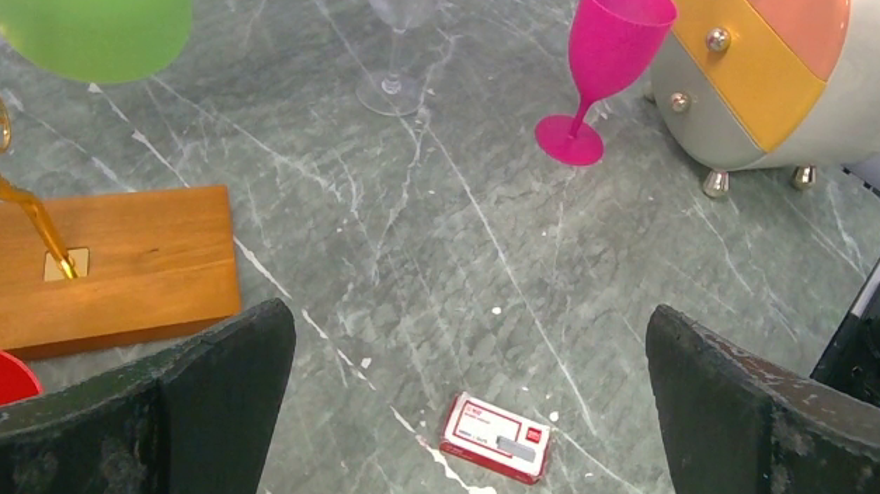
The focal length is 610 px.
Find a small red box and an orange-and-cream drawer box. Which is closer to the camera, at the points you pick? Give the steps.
Small red box: at (498, 437), depth ≈ 40.7 cm
Orange-and-cream drawer box: at (811, 41), depth ≈ 48.7 cm
Compare the depths: 40.7 < 48.7
Answer: small red box
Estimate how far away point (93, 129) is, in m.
0.504
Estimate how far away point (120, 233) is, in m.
0.428
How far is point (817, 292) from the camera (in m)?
0.584
